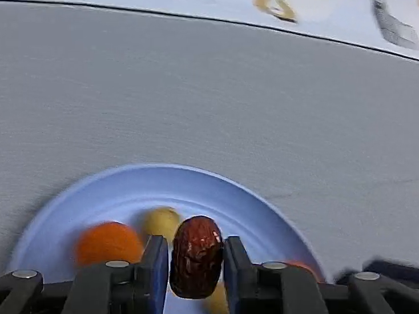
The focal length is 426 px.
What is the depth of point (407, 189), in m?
0.394
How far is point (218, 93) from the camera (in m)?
0.369
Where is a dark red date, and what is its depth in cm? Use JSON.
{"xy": [196, 255], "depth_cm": 13.9}
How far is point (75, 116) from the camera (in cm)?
29.4
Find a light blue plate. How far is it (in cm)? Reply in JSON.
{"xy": [256, 212], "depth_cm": 28.0}
